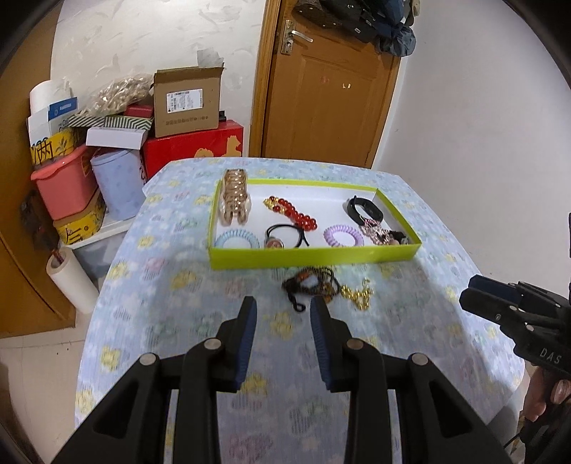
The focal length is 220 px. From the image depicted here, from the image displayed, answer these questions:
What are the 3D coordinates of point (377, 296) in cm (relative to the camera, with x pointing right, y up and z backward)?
(11.0, -6.0, -23.2)

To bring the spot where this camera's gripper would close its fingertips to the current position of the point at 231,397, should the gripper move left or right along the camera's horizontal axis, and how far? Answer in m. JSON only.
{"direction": "left", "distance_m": 0.040}

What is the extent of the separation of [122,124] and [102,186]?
0.222 meters

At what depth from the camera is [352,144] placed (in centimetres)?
123.0

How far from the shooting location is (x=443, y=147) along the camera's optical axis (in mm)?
933

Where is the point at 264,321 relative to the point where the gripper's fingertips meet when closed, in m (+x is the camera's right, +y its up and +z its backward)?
(-0.016, -0.037, -0.066)

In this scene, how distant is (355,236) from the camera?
0.300 m

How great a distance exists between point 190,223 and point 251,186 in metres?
0.112

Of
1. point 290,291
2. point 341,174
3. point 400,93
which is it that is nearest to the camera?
point 290,291

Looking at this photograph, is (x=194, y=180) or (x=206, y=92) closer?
(x=194, y=180)

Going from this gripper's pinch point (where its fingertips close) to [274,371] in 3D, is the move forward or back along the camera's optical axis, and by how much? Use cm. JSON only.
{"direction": "forward", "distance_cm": 3.2}

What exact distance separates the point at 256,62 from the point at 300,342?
103.2 cm

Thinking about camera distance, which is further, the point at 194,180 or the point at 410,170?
the point at 410,170

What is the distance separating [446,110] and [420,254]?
1.193m

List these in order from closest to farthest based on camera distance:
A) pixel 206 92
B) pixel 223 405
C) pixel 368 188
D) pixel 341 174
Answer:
1. pixel 223 405
2. pixel 368 188
3. pixel 341 174
4. pixel 206 92

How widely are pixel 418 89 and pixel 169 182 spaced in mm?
1494

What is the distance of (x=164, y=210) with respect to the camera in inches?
11.67

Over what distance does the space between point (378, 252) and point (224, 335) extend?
8.77 inches

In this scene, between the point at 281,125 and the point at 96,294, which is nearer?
the point at 96,294

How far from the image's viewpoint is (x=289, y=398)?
0.475 ft

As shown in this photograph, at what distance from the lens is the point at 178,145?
67.5 cm

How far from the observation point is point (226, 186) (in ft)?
0.900

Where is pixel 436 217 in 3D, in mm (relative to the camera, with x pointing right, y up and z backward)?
(348, 62, -403)

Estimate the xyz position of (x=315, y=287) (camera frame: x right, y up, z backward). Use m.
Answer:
(0.035, -0.045, -0.227)

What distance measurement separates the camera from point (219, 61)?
0.538m

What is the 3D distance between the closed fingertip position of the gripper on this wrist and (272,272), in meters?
0.111

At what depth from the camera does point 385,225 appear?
0.342 meters
